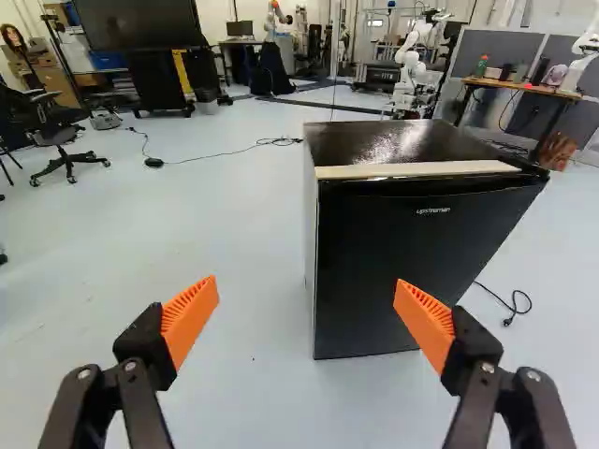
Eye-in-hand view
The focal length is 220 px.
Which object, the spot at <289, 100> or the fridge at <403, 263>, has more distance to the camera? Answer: the spot at <289, 100>
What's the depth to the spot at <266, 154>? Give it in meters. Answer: about 2.497 meters
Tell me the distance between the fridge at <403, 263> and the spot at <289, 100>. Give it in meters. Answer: about 5.187 meters
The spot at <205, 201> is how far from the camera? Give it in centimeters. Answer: about 175.5 centimeters
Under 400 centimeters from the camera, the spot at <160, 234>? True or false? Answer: true
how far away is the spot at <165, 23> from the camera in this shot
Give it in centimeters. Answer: about 265.6 centimeters
